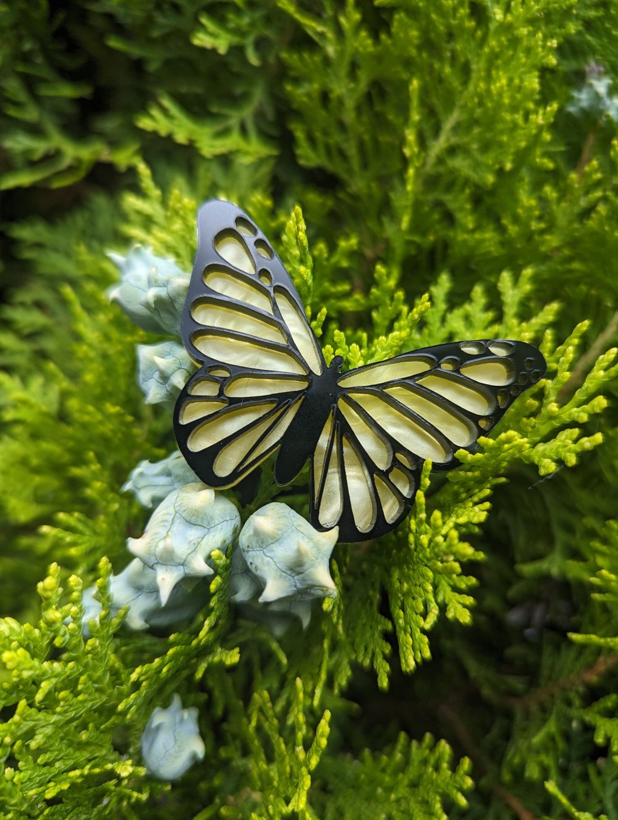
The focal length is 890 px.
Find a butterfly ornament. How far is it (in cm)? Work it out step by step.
Location: (318, 397)
Opposite edges: (184, 325), (476, 449)
Apparent span = √((476 - 184)² + (449 - 325)²) = 317 px
Actual span ≈ 5.2 cm
Distance from the camera = focal length × actual span / apparent span = 890 × 5.2 / 317 = 14.6 cm
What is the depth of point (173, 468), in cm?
15.7
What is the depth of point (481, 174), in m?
0.185
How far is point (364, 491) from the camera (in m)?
0.147
